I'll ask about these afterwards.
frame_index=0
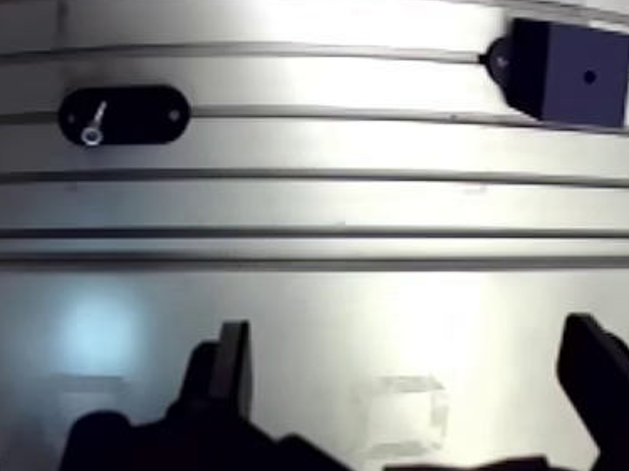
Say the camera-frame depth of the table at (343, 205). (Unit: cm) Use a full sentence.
The picture puts the table at (343, 205) at a depth of 53.0 cm.
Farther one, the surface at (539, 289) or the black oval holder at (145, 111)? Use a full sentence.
Of the surface at (539, 289) and the black oval holder at (145, 111), the camera is farther from the surface at (539, 289).
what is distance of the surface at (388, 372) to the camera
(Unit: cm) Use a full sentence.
The range from the camera to the surface at (388, 372) is 58.3 cm.
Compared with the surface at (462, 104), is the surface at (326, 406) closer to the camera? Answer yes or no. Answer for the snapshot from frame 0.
No.
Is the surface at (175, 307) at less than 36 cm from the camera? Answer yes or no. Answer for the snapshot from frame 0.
No.
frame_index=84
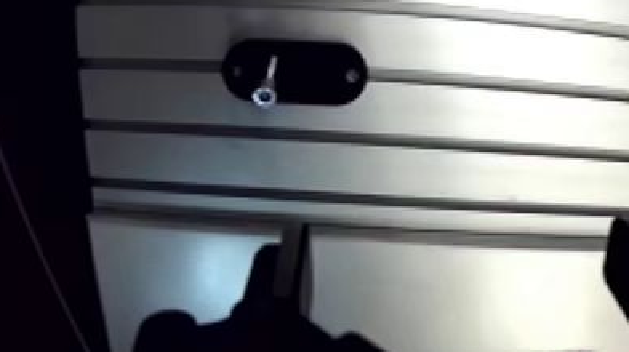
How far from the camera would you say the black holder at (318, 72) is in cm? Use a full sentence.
Judging by eye, the black holder at (318, 72) is 42.7 cm from the camera.
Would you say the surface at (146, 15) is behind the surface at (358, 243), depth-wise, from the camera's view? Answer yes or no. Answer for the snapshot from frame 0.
No.
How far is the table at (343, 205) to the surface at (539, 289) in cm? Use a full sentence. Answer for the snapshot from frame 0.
The distance separating the table at (343, 205) and the surface at (539, 289) is roughly 20.0 cm.
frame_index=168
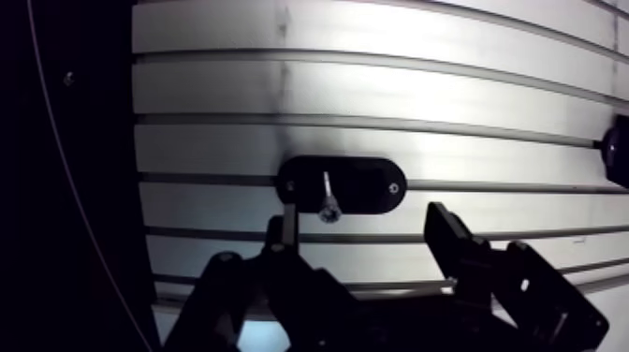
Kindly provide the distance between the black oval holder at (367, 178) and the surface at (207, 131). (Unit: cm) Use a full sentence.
distance from the black oval holder at (367, 178) to the surface at (207, 131) is roughly 13.0 cm
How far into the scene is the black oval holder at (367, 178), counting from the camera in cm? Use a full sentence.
The black oval holder at (367, 178) sits 27.5 cm from the camera.
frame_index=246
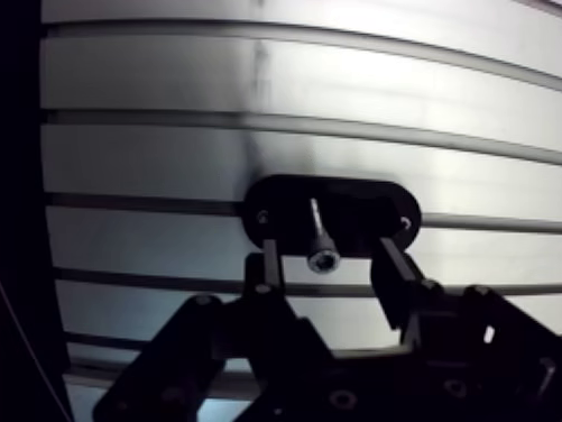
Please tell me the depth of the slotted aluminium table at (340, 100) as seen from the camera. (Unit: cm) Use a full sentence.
The depth of the slotted aluminium table at (340, 100) is 22.8 cm.
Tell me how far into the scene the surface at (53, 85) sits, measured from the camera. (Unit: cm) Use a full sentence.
The z-distance from the camera to the surface at (53, 85) is 21.0 cm.
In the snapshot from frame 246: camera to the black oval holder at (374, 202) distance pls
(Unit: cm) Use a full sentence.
In camera coordinates, the black oval holder at (374, 202) has a depth of 23.7 cm.
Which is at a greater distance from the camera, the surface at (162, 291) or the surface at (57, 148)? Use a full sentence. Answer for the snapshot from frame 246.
Comparing how far the surface at (162, 291) and the surface at (57, 148) are from the camera, the farther is the surface at (162, 291).
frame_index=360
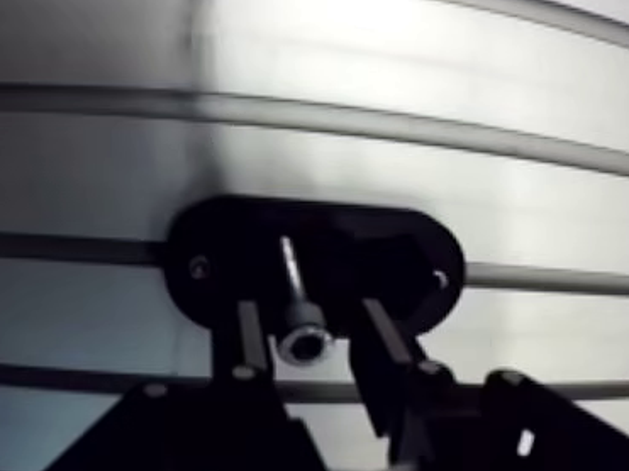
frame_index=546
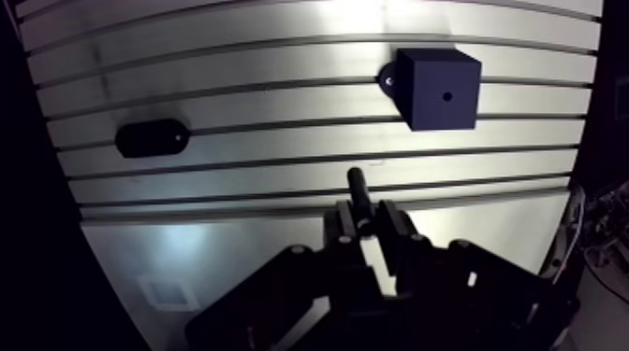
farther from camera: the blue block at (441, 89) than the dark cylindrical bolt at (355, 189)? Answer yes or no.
Yes.
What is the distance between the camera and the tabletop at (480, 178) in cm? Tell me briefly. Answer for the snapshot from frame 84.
The depth at the tabletop at (480, 178) is 46.7 cm.
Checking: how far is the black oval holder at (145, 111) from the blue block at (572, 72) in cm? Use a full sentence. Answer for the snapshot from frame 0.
The distance of the black oval holder at (145, 111) from the blue block at (572, 72) is about 32.0 cm.
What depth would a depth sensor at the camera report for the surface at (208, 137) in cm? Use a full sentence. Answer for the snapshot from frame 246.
The surface at (208, 137) lies at roughly 22.8 cm from the camera.
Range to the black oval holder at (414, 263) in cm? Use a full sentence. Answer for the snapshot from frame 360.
The range from the camera to the black oval holder at (414, 263) is 22.0 cm.
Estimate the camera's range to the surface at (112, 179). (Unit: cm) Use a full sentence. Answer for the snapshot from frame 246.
In camera coordinates, the surface at (112, 179) has a depth of 23.1 cm.
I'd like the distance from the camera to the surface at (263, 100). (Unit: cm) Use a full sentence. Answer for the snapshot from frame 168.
From the lens, the surface at (263, 100) is about 26.9 cm away.
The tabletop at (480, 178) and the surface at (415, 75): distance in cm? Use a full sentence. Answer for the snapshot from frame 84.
From the tabletop at (480, 178) to the surface at (415, 75) it is 9.7 cm.
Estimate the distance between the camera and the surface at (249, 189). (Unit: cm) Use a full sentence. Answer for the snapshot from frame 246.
Measured from the camera, the surface at (249, 189) is 23.8 cm away.
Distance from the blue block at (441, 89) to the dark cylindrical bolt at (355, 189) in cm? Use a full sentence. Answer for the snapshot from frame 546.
Measured point to point, the dark cylindrical bolt at (355, 189) and the blue block at (441, 89) are 20.2 cm apart.
